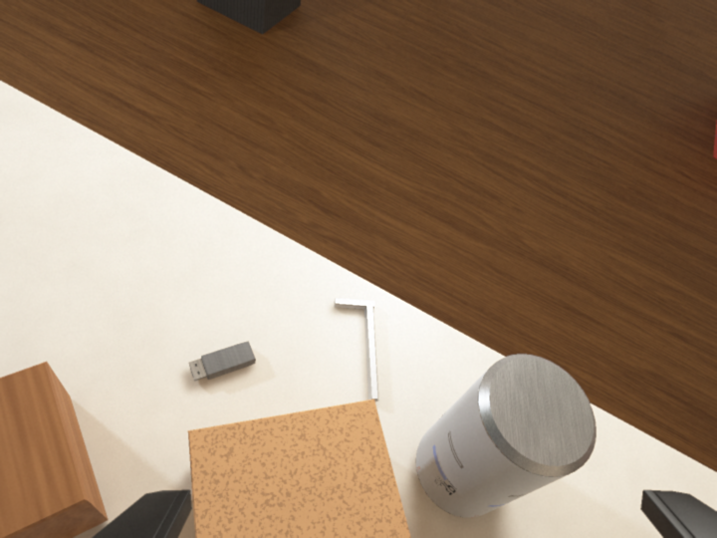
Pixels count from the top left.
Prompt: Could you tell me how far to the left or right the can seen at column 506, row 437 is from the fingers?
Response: right 62 millimeters

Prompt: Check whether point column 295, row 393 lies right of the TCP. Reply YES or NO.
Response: NO

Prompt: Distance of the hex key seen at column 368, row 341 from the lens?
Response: approx. 409 millimeters

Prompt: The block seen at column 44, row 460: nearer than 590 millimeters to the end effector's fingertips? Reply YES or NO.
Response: YES

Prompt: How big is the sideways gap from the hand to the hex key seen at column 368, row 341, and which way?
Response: left 4 millimeters

